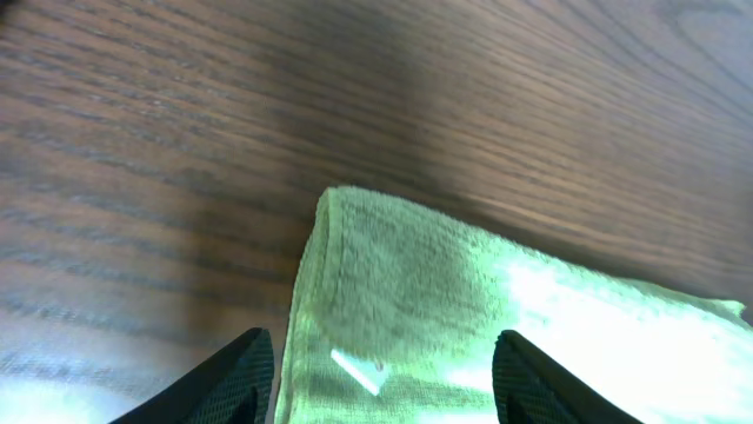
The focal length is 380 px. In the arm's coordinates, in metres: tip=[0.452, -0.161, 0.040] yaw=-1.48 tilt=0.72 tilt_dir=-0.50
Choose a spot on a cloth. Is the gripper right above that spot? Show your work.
Cloth: at (417, 284)
Spot straight below the gripper: (329, 326)
Error right in the picture: about 0.033 m
Error up in the picture: about 0.013 m
Picture right, in the arm's axes = (cos(yaw), sin(yaw)) = (cos(-1.48), sin(-1.48)) = (0.091, -0.996)
Picture up, in the arm's axes = (-sin(yaw), cos(yaw)) = (0.996, 0.091)
Move = error right * picture right + error up * picture up = 0.033 * (0.091, -0.996) + 0.013 * (0.996, 0.091) = (0.016, -0.032) m
New position = tip + move = (0.452, -0.161) + (0.016, -0.032) = (0.468, -0.193) m
Length of the move = sqrt(0.016^2 + (-0.032)^2) = 0.036 m
Lined up (within 0.02 m)? 0.036 >= 0.02, so no
